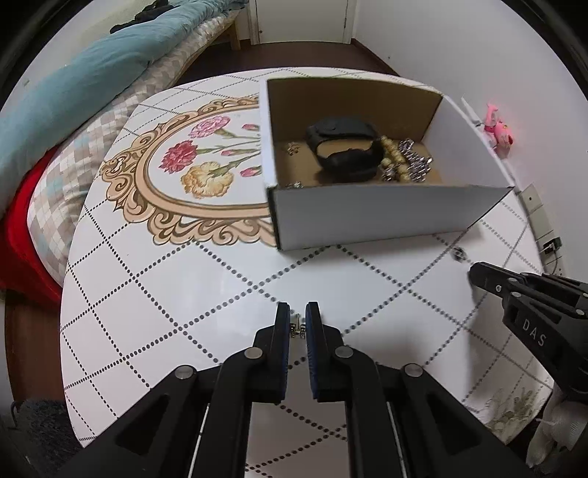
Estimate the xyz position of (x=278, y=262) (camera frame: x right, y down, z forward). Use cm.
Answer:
(-1.2, 0.9, 15.8)

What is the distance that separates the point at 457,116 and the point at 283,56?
5.627 ft

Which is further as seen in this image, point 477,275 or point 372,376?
point 477,275

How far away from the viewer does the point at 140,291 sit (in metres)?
0.148

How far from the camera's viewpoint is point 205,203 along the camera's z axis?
0.585 feet

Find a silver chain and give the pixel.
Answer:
(415,161)

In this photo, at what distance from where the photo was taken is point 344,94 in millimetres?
158

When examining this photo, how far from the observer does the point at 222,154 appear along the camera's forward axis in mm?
201

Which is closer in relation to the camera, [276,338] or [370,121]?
[276,338]

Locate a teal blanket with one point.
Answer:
[91, 74]

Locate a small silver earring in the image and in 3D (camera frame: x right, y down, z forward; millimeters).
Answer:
(297, 327), at (2, 50, 141)

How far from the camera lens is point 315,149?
0.144 m

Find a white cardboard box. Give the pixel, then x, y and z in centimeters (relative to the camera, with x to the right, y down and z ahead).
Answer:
(367, 216), at (4.3, -2.0, 12.9)

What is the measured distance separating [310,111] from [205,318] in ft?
0.617

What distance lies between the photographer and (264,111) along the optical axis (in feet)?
0.391

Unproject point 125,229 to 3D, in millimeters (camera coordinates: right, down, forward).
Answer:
(-161, -19, 169)

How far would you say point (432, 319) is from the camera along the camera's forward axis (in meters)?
0.141

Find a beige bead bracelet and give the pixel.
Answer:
(393,157)

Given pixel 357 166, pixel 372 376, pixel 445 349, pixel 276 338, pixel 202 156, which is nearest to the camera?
pixel 372 376

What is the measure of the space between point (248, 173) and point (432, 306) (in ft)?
0.619

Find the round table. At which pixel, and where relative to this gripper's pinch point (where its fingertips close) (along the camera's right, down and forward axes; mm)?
(183, 294), offset (-81, -2, 18)

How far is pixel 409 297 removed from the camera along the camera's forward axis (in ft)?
0.486

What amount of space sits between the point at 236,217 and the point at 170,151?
0.129 m
